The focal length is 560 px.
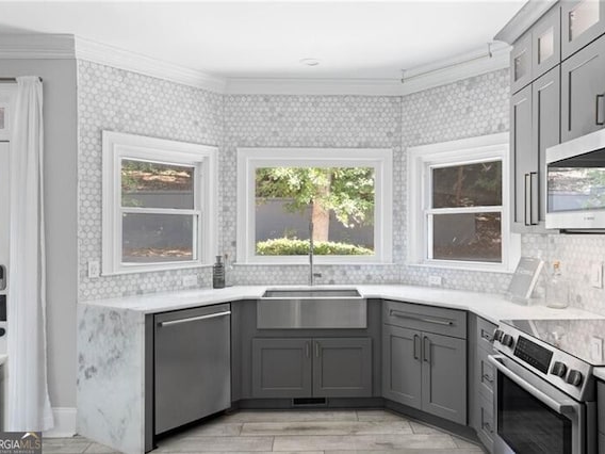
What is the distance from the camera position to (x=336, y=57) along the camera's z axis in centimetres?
415

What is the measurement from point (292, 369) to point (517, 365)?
6.35 feet

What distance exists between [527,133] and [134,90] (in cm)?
277

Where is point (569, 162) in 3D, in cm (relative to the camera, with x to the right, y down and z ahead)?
(121, -29, 251)

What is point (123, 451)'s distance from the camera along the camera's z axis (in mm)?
3531

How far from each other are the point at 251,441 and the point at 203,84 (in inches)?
111

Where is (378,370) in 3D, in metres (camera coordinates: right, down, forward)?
(0.57, 1.08, 4.17)

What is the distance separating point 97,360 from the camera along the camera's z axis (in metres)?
3.68

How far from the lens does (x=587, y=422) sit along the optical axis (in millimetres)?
2031

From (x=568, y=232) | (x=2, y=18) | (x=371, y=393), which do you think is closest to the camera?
(x=568, y=232)

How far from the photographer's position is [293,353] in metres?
4.17

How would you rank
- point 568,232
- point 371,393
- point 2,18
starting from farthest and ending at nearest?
point 371,393 > point 2,18 > point 568,232

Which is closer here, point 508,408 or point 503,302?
point 508,408

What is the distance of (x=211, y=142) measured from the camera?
474 cm

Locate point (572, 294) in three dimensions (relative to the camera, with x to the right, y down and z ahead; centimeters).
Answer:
(168, 42, 343)

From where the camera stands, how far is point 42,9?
331 centimetres

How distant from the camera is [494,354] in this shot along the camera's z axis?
3087 mm

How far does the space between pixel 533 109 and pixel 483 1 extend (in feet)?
2.21

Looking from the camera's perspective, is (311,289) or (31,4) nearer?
(31,4)

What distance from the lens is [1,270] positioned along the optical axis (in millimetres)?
3746

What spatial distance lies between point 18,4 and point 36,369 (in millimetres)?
2274

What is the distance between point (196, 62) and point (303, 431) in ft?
9.33
